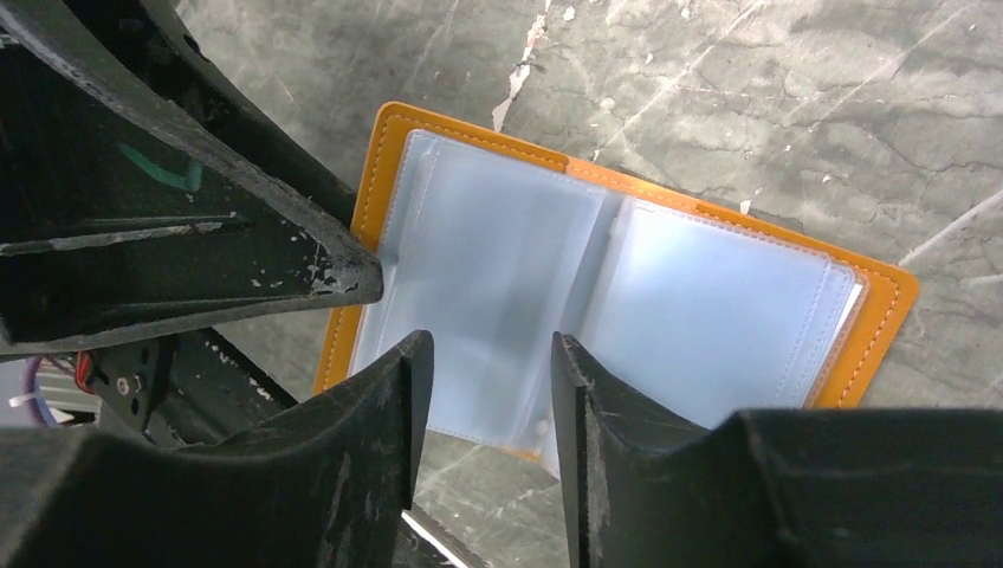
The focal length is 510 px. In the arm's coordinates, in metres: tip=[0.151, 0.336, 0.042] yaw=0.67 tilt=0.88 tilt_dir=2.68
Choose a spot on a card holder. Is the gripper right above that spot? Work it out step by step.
Card holder: pixel (528, 255)
Going straight down, the gripper lands at: (524, 332)
Offset right in the image ~ 0.002 m
Offset up in the image ~ 0.025 m
Image right, in the arm's axes = (cos(yaw), sin(yaw)) = (cos(0.67), sin(0.67)) = (0.784, 0.621)
Image up, in the arm's axes = (-sin(yaw), cos(yaw)) = (-0.621, 0.784)
Move = offset right * image right + offset up * image up = 0.002 * (0.784, 0.621) + 0.025 * (-0.621, 0.784) = (-0.014, 0.021) m
New position = tip + move = (0.151, 0.336) + (-0.014, 0.021) = (0.137, 0.357) m
Length of the move = sqrt((-0.014)**2 + 0.021**2) = 0.025 m
Lined up (within 0.02 m)? 0.025 >= 0.02, so no
